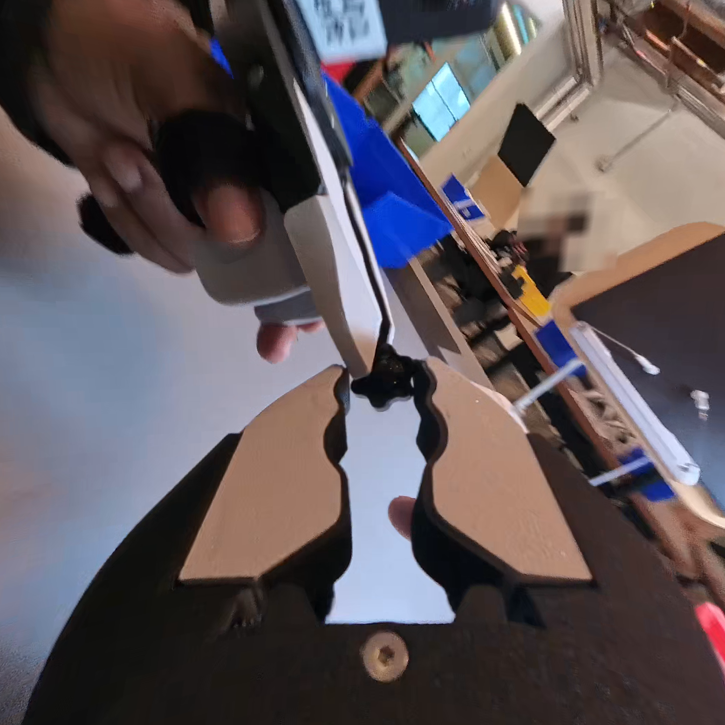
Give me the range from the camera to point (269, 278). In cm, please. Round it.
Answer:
It's roughly 13cm from the lens.
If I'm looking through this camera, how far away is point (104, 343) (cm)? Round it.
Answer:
18cm from the camera.
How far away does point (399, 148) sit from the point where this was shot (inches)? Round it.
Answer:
The camera is 85in from point (399, 148).
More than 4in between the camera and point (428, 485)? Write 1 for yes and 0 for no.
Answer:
0
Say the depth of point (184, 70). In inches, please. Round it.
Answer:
5in, roughly.
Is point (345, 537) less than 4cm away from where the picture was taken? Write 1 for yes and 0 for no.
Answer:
0
